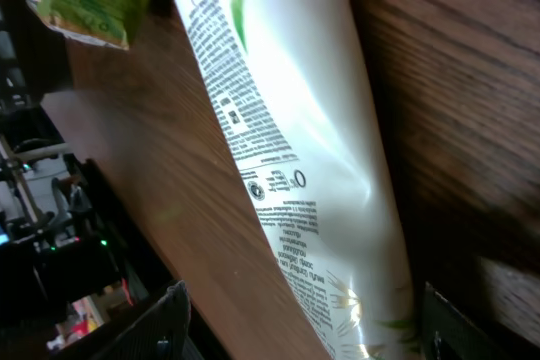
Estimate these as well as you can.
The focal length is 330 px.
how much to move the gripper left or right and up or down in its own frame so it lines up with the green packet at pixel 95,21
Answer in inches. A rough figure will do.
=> 4 inches to the left and 3 inches up.
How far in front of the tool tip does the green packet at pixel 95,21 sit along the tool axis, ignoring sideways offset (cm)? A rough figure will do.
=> Approx. 10 centimetres.
